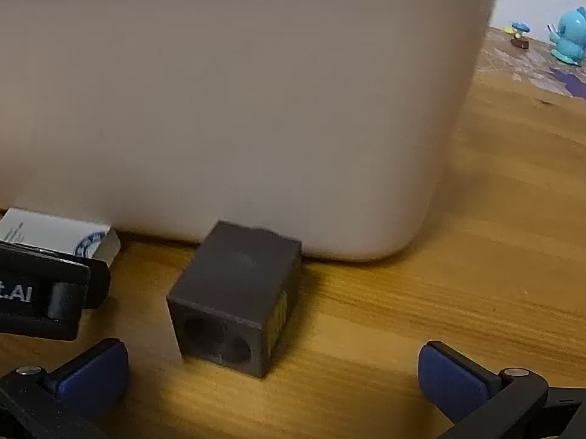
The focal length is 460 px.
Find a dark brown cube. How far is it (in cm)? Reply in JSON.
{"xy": [237, 299], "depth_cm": 13.7}
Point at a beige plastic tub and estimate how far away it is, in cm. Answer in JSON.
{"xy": [183, 86], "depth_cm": 12.9}
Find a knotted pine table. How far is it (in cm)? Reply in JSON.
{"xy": [556, 251], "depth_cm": 19.9}
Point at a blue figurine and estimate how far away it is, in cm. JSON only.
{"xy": [571, 35], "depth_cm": 40.5}
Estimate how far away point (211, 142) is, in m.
0.144
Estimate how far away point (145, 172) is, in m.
0.158
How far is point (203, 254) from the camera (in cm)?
15.0
